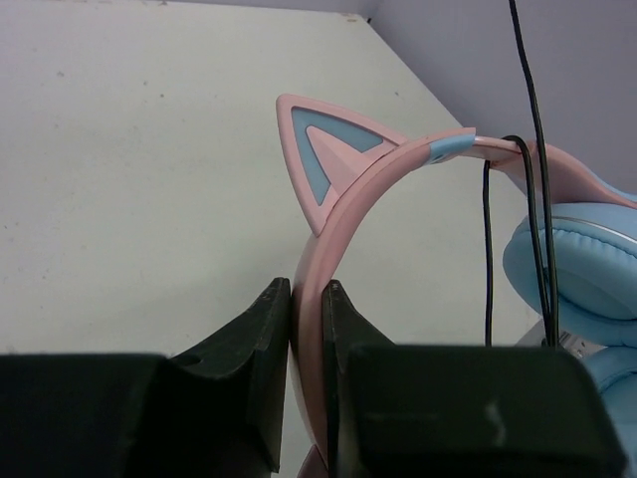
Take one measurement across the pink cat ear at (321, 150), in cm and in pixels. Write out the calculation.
Real size ~ 3.9 cm
Edge pixels: (276, 108), (354, 181)
Size in the image = sqrt((354 - 276)**2 + (181 - 108)**2) = 107 px
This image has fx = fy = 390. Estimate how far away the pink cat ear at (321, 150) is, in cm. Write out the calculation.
Depth = focal length * real size / size in the image = 390 * 3.9 / 107 = 14.2 cm
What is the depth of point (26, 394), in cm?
3.2
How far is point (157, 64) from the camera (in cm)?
51.0
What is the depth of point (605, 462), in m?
0.029
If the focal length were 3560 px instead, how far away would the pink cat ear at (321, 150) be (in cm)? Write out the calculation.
Depth = focal length * real size / size in the image = 3560 * 3.9 / 107 = 129.8 cm
